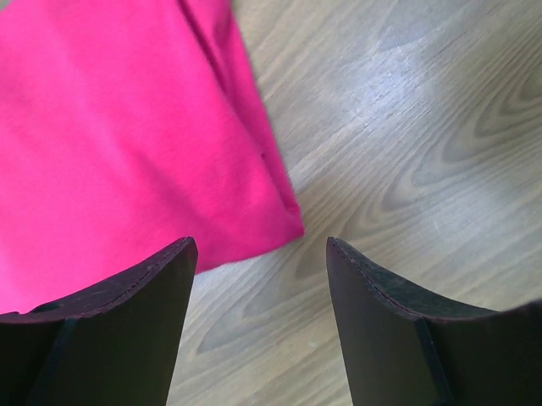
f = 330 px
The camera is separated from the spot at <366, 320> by 91 mm.
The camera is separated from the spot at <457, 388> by 52 mm.
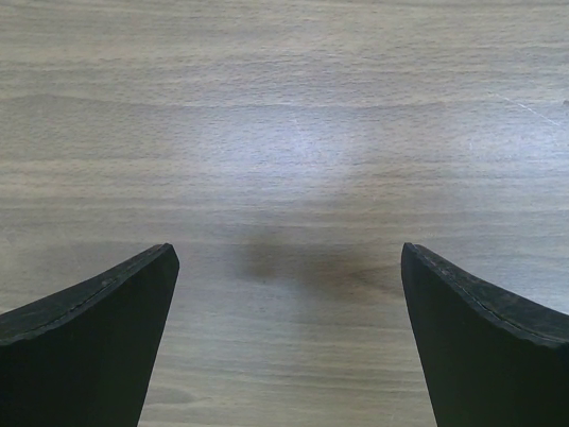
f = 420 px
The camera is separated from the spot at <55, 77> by 213 mm.
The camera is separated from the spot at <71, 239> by 218 mm.
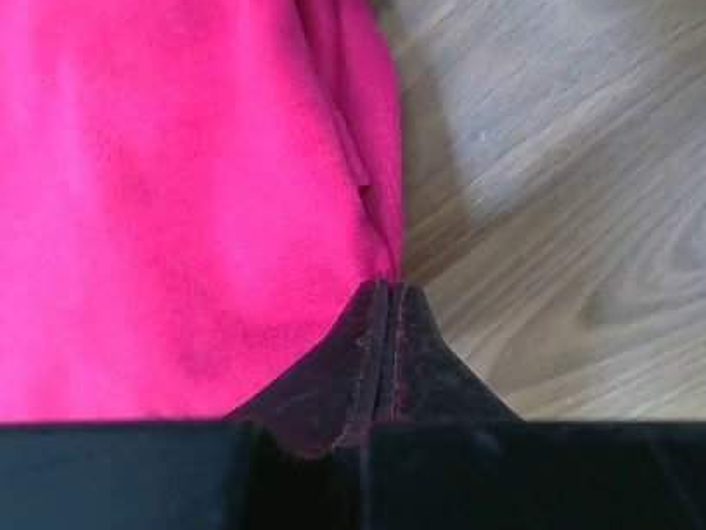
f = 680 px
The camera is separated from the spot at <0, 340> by 232 mm.
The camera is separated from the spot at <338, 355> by 103 mm.
